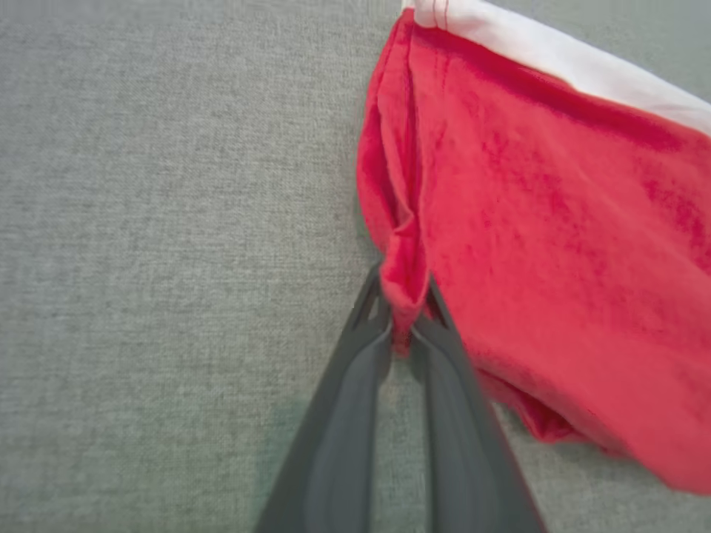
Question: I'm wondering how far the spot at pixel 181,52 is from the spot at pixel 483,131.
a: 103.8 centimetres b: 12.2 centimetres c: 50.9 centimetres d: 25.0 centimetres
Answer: b

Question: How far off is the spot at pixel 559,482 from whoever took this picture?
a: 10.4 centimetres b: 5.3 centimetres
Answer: a

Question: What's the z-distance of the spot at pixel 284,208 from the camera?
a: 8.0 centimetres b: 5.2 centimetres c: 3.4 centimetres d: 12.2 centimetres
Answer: d

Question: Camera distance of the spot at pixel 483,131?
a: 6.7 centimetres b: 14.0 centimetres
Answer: b

